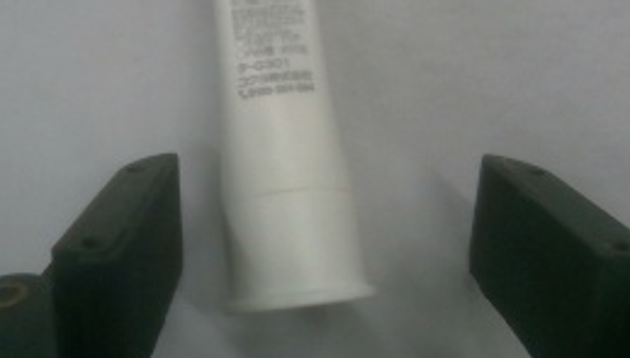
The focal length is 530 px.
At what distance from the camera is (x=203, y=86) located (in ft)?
0.38

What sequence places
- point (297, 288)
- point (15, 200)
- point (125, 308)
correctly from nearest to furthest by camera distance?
point (125, 308) < point (297, 288) < point (15, 200)

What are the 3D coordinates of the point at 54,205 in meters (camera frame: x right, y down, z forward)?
(-0.055, 0.006, 0.108)

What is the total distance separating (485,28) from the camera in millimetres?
124

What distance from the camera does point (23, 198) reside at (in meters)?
0.11

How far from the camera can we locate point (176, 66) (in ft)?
0.38

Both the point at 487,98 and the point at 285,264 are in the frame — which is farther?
the point at 487,98

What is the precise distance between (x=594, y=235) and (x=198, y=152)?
0.07 metres

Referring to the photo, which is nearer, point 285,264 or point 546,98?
point 285,264

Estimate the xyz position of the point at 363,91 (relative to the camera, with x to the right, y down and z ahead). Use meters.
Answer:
(0.011, -0.020, 0.119)

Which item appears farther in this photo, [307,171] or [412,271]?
[412,271]

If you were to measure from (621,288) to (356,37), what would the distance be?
0.08 metres

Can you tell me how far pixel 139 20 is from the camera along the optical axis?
117mm

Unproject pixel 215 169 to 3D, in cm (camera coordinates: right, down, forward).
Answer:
(-2.2, -0.2, 11.2)

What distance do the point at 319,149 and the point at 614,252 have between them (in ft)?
0.15

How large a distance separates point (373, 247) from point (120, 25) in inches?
2.96

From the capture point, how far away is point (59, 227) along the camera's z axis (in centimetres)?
10.7

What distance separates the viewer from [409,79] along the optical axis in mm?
120

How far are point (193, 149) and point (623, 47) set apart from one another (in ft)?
0.34

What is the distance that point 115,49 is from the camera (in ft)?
0.38

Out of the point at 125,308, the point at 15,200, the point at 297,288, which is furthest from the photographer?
the point at 15,200

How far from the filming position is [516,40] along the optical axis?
125mm
